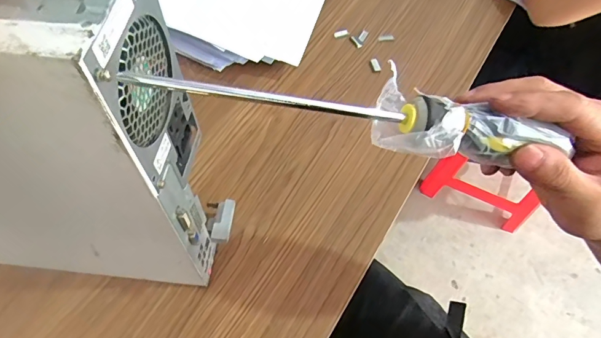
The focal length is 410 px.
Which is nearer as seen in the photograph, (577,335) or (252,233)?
(252,233)

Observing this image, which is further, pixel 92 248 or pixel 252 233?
pixel 252 233

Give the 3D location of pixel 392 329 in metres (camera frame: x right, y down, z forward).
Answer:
(0.127, 0.221, 0.561)

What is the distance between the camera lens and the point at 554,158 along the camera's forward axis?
0.757 ft

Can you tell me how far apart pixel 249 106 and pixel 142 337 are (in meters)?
0.30

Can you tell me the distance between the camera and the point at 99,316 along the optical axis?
422mm

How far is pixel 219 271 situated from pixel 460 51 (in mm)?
478

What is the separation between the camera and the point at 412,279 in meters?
1.15

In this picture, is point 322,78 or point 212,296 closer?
point 212,296

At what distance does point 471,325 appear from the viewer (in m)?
1.10

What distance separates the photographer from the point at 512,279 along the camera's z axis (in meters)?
1.18

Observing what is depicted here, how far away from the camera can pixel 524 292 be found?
116.7 centimetres

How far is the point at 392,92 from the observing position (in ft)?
0.81

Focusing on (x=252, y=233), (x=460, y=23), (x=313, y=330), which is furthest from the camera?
(x=460, y=23)

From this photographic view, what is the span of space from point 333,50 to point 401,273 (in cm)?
76.7

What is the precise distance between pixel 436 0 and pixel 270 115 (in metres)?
0.34

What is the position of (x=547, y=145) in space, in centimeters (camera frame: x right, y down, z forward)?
(14.0, -1.3, 23.1)

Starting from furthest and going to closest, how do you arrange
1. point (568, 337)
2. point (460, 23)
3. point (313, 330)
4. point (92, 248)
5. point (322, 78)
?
point (568, 337) > point (460, 23) > point (322, 78) > point (313, 330) > point (92, 248)

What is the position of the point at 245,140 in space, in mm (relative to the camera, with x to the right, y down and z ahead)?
(-72, -37, 534)

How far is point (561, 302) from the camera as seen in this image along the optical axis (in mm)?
1162

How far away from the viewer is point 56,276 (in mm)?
436

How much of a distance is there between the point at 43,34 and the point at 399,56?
0.53 m

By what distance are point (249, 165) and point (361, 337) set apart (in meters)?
0.27
